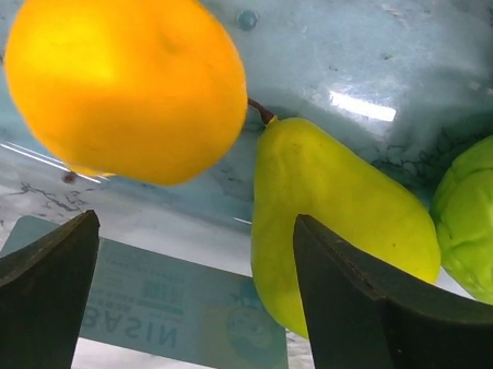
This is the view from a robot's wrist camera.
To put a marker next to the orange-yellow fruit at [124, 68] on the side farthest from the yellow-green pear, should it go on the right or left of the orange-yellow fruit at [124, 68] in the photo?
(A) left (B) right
A
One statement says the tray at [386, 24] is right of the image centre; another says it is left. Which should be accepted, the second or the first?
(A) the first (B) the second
A
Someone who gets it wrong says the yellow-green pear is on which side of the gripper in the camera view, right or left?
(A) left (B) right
A
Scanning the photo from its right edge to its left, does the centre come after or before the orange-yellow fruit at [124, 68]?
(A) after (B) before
B
